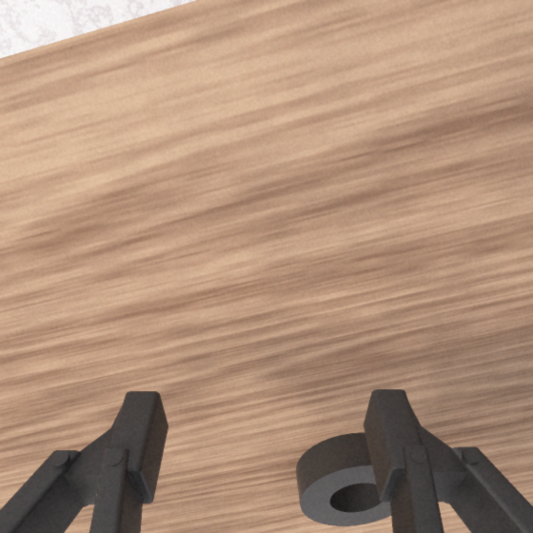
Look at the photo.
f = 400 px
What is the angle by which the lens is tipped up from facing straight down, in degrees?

about 34 degrees

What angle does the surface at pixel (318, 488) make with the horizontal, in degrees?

about 0 degrees

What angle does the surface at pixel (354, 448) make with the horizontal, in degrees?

about 90 degrees

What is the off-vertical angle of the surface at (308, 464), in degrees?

about 0 degrees

